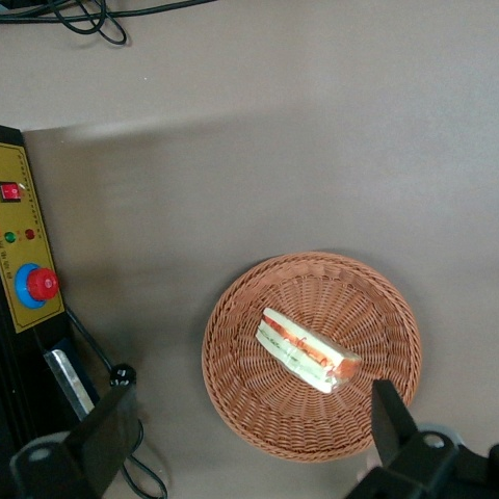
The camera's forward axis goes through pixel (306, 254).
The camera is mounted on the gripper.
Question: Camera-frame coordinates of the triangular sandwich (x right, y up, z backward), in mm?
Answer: (1, -121, -519)

